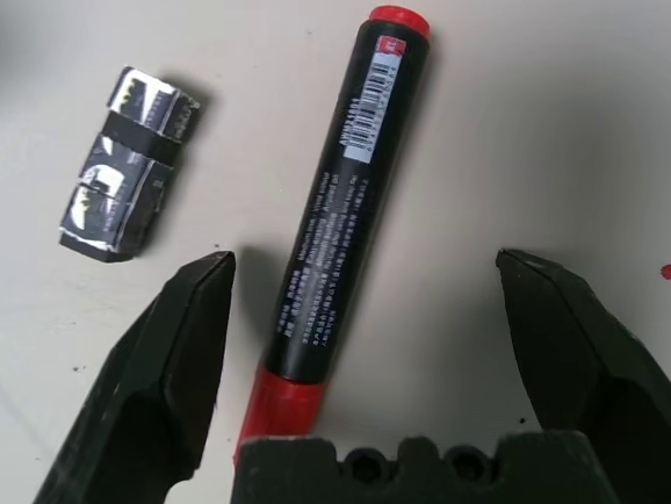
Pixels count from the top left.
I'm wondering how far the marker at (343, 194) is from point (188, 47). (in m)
0.062 m
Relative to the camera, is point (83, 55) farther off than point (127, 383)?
Yes
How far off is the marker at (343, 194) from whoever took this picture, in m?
0.108 m
